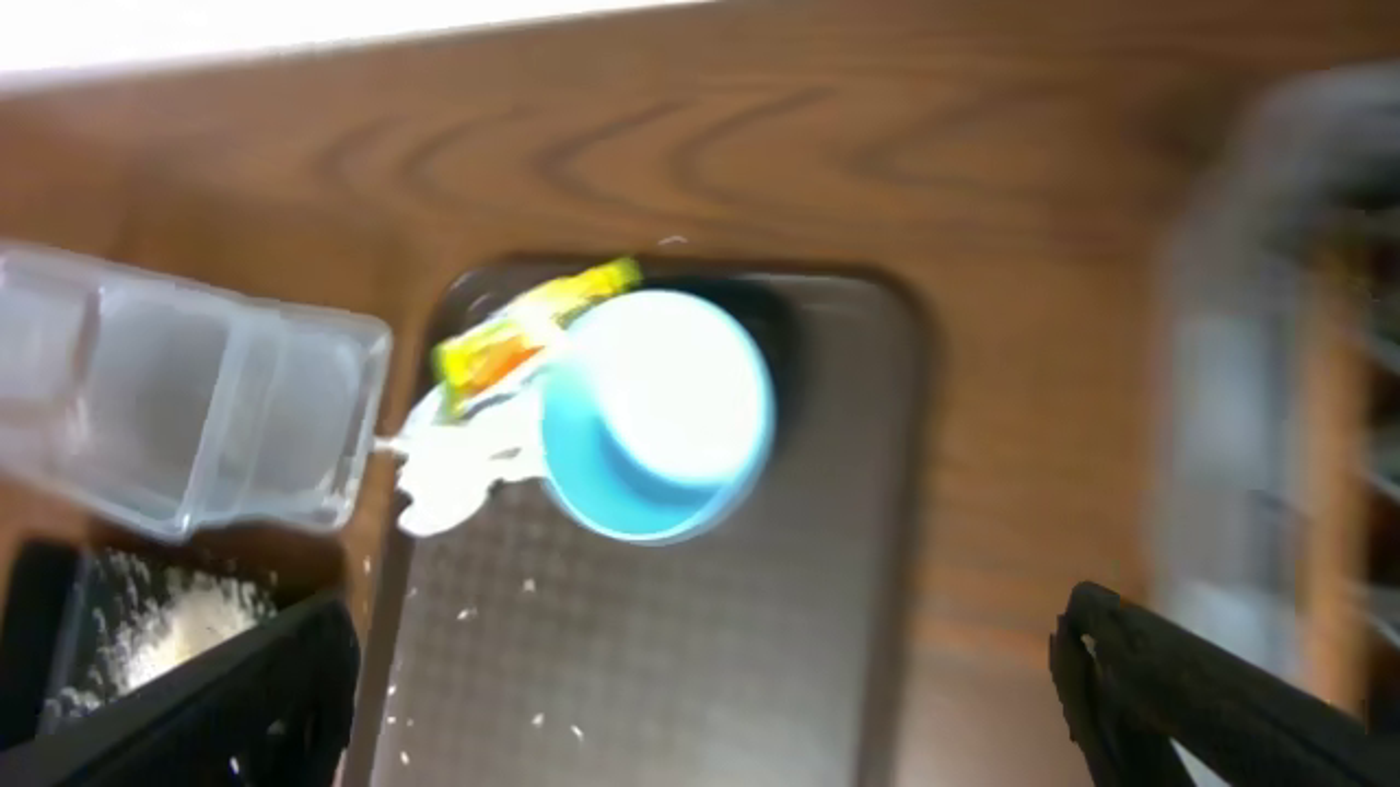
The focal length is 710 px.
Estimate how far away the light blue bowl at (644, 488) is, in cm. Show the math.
True span ≈ 12.1 cm
Edges: (657, 291), (657, 543)
Span in pixels = 543 - 291 = 252 px
Depth = focal length * true span / span in pixels = 710 * 12.1 / 252 = 34.1 cm
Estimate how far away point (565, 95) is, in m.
0.453
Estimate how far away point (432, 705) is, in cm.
40.8
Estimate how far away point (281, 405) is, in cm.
41.6
